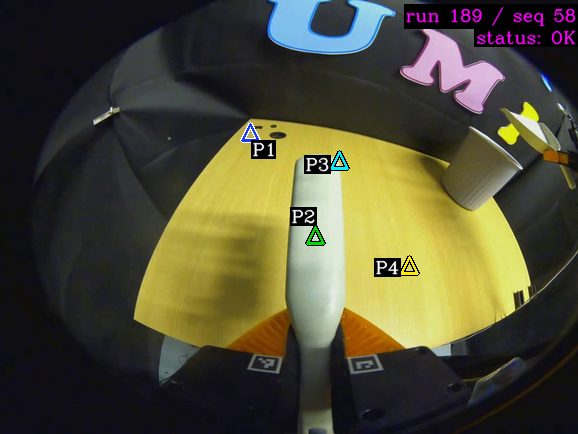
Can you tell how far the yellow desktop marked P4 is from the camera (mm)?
301
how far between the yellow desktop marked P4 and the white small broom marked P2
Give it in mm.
294
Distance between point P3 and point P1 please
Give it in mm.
309
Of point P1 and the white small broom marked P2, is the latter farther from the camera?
No.
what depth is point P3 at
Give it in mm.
504
